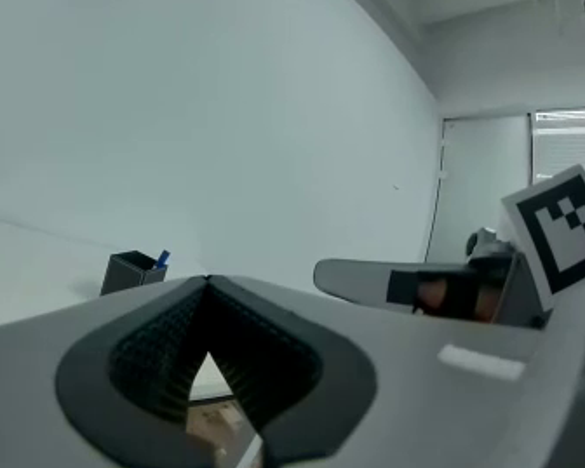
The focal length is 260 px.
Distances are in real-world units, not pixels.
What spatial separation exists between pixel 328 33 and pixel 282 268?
4.248 feet

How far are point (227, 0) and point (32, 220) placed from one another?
3.693 ft

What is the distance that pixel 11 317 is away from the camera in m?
0.281

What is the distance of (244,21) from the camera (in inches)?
33.80

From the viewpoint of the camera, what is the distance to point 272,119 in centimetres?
108.1

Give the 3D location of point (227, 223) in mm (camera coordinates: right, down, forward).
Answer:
(-259, -36, 1052)

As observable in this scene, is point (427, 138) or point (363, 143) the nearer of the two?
point (363, 143)

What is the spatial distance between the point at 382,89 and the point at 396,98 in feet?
0.753

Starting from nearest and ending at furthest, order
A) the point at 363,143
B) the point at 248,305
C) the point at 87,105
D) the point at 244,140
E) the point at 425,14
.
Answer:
1. the point at 248,305
2. the point at 87,105
3. the point at 244,140
4. the point at 363,143
5. the point at 425,14

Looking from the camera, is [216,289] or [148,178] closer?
[216,289]

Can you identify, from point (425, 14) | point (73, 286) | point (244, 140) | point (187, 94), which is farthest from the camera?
point (425, 14)

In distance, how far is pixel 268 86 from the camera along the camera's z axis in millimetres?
1025

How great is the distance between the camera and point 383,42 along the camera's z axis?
1.649 meters

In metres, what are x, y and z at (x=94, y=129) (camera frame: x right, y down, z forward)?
(-0.602, -0.297, 0.609)

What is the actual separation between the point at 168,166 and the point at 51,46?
570mm

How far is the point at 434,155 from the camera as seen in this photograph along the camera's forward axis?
258.7 centimetres

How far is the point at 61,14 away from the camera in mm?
402

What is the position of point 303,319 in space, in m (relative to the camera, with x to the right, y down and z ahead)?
(0.004, 0.027, 0.089)

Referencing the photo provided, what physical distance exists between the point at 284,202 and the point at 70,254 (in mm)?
904

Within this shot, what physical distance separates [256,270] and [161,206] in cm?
55.0

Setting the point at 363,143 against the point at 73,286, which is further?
the point at 363,143

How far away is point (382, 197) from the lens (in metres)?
1.898

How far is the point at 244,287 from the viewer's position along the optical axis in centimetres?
10.5
